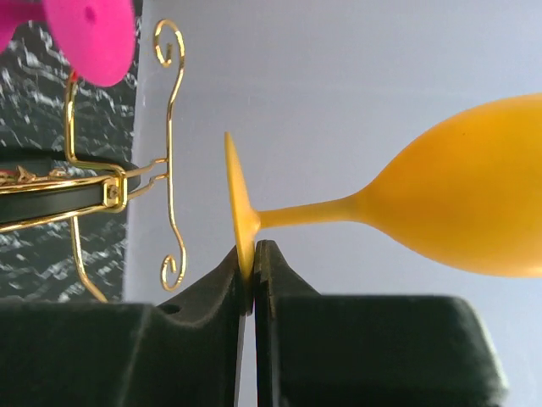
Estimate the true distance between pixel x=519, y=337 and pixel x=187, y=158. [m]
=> ~0.762 meters
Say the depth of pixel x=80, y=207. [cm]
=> ~15.9 centimeters
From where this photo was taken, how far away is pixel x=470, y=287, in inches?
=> ~25.7 inches
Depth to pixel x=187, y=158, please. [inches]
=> ~27.9 inches
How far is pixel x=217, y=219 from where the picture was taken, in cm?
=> ~70.9 centimeters
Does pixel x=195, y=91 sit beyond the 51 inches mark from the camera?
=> no
